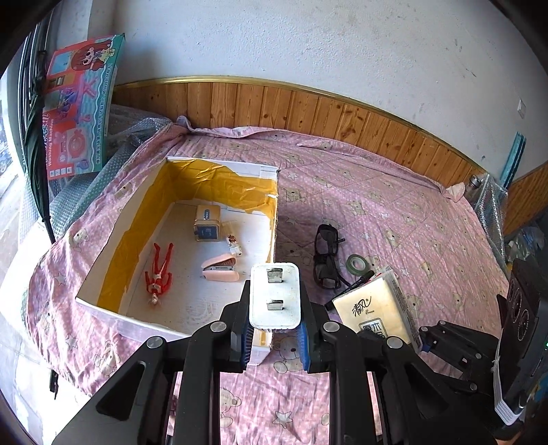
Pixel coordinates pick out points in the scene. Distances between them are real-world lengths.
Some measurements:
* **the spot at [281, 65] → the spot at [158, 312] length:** 73.6cm
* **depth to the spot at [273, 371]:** 24.6cm
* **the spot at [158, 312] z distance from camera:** 27.4cm
